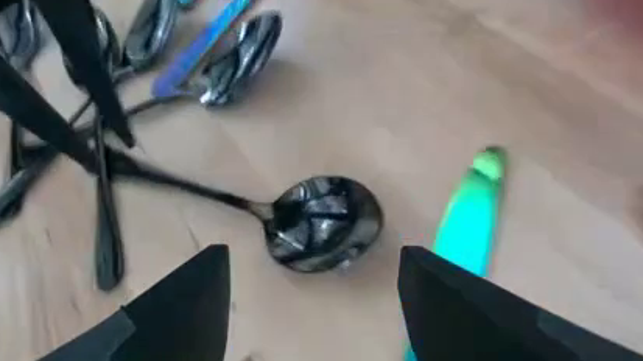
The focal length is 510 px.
**I need to know: is pixel [506, 316] over 0.098 metres from the camera?**
no

**I'm wondering how far pixel [346, 75] is from pixel [209, 184]. (Unit: metres) Digits only.**
0.089

**How far away does pixel [621, 136] sit from the point where this was shot in metres? Digits only.**
0.197

**what is distance of pixel [78, 299] to the camera
(Unit: metres) Digits only.**
0.255

